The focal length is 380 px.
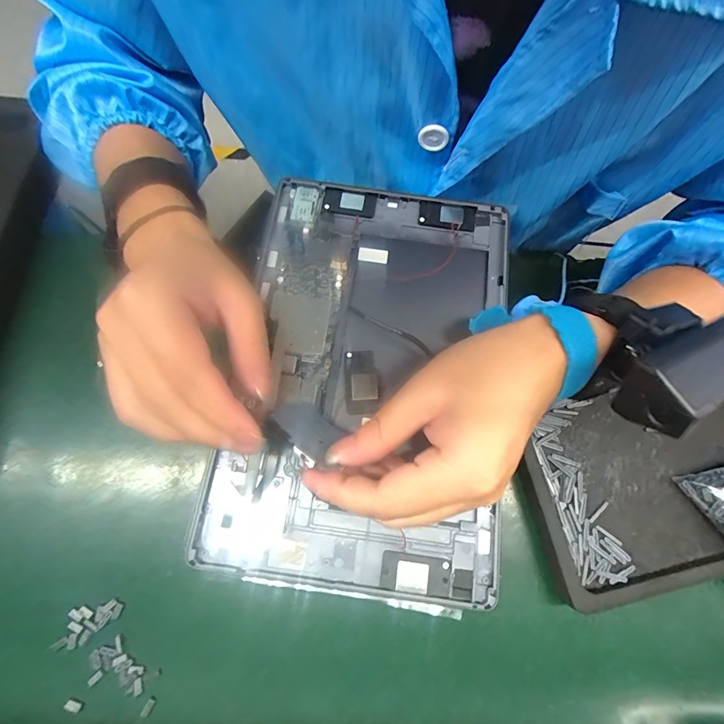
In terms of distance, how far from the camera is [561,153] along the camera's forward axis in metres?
0.23

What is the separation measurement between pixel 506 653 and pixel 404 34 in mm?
378

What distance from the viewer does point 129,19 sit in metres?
0.24

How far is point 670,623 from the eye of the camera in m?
0.27

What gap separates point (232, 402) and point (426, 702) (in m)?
0.24

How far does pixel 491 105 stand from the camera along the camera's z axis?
8.34 inches

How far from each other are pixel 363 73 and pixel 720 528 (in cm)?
38.3

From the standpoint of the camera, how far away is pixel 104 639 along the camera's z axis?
0.830 feet

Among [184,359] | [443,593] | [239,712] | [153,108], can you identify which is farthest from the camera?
[153,108]

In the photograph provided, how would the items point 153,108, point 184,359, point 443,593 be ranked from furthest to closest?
point 153,108
point 443,593
point 184,359

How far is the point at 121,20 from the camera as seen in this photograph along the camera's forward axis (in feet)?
0.78

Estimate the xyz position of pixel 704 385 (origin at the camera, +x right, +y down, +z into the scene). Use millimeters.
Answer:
(139, 10, 154)

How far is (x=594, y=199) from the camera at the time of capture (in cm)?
26.6

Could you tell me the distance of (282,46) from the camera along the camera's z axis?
221 mm

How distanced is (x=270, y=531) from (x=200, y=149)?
287mm

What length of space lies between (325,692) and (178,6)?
42.1cm

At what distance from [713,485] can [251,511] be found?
0.31 metres

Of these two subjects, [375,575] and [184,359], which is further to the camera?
[375,575]

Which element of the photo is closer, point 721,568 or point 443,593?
point 443,593

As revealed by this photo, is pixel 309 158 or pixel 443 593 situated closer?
pixel 443 593

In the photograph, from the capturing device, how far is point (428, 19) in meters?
0.18

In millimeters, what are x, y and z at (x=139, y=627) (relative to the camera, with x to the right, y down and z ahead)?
(-150, 180, 256)

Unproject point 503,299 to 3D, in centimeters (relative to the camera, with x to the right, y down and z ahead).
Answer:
(9.4, -4.2, 25.2)
